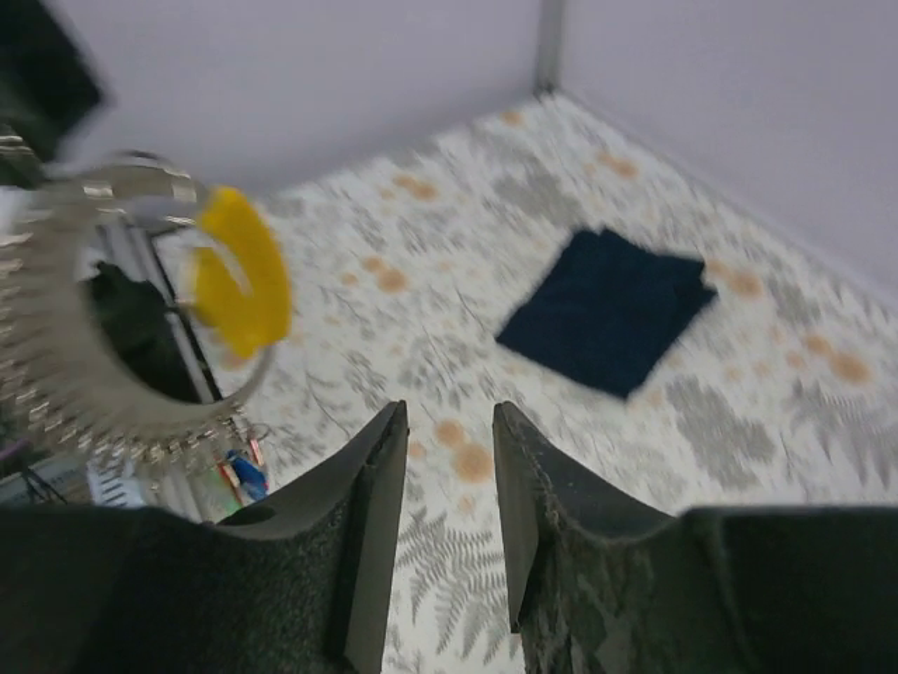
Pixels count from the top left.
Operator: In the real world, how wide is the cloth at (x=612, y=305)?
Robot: I'd put it at 16.6 centimeters.
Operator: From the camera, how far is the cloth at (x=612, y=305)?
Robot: Maybe 60.3 centimeters.
